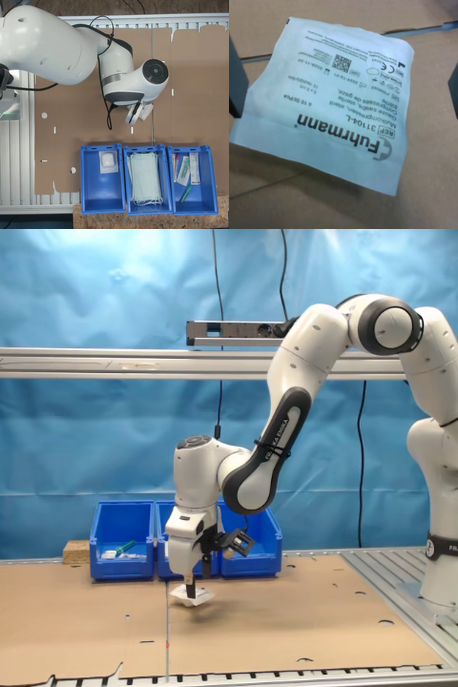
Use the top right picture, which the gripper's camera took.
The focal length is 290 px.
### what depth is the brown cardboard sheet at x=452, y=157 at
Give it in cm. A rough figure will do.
around 16 cm

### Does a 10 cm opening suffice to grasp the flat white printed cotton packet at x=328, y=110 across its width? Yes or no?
yes

